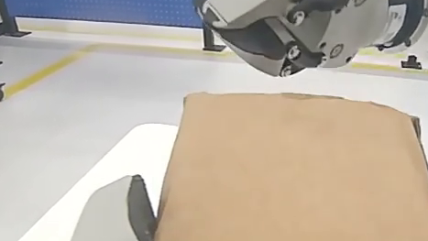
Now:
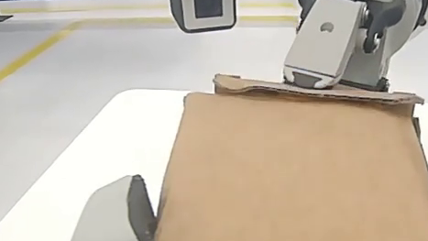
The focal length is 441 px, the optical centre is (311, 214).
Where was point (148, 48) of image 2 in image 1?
[161, 76]
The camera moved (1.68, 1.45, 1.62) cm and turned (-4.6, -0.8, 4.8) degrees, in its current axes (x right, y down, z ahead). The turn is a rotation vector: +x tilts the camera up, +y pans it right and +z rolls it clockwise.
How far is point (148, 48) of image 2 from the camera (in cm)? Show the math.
Match in image 1: (161, 76)
Lens distortion: small
With the camera's turn undone = (161, 76) rotated by (4.6, 0.8, -4.8) degrees = (151, 50)
Parallax in x = 151 − 148 = 3 px, too small to triangulate
Depth ≈ 257.0 cm
